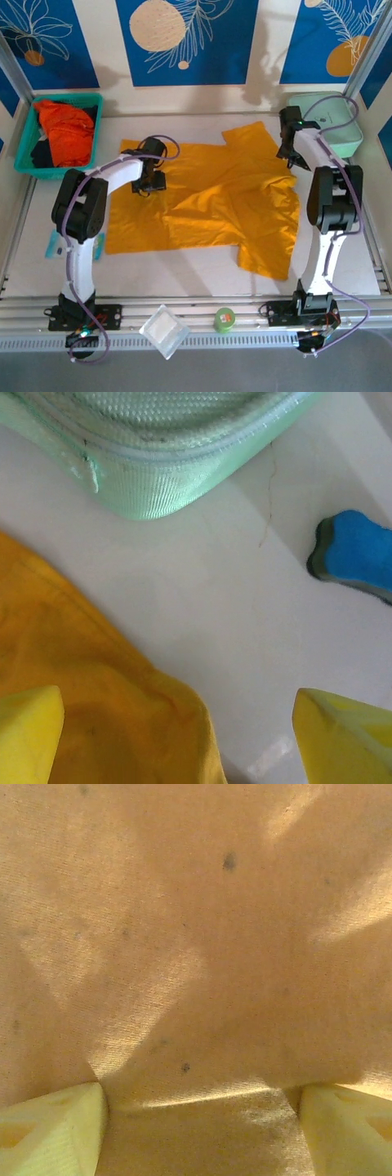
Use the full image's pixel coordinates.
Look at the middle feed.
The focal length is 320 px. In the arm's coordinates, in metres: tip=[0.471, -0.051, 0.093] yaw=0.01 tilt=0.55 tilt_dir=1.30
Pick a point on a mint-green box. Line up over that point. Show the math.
Mint-green box: at (161, 441)
Going straight down, the gripper lands at: (154, 660)
Offset right in the picture ≈ -0.007 m (as if seen from straight overhead; perspective puts the point's pixel right of the landing spot)
Offset up in the picture ≈ 0.073 m
Picture right, in the arm's axes = (cos(yaw), sin(yaw)) = (cos(0.01), sin(0.01)) = (1.000, 0.010)
Picture up, in the arm's axes = (-sin(yaw), cos(yaw)) = (-0.010, 1.000)
Move = offset right × picture right + offset up × picture up = -0.007 × (1.000, 0.010) + 0.073 × (-0.010, 1.000) = (-0.008, 0.073) m
Goal = tip + move = (0.471, -0.051) + (-0.008, 0.073) = (0.463, 0.022) m
Distance to move = √((-0.008)² + 0.073²) = 0.073 m
Lined up before moving (within 0.02 m)? 0.073 ≥ 0.02, so no
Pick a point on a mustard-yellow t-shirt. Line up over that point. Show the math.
Mustard-yellow t-shirt: at (14, 637)
Going straight down, the gripper lands at: (154, 660)
Offset right in the picture ≈ -0.070 m
Offset up in the picture ≈ 0.013 m
Picture right, in the arm's axes = (cos(yaw), sin(yaw)) = (cos(0.01), sin(0.01)) = (1.000, 0.010)
Picture up, in the arm's axes = (-sin(yaw), cos(yaw)) = (-0.010, 1.000)
Move = offset right × picture right + offset up × picture up = -0.070 × (1.000, 0.010) + 0.013 × (-0.010, 1.000) = (-0.070, 0.012) m
Goal = tip + move = (0.471, -0.051) + (-0.070, 0.012) = (0.401, -0.039) m
Distance to move = √((-0.070)² + 0.012²) = 0.071 m
Lined up before moving (within 0.02 m)? 0.071 ≥ 0.02, so no
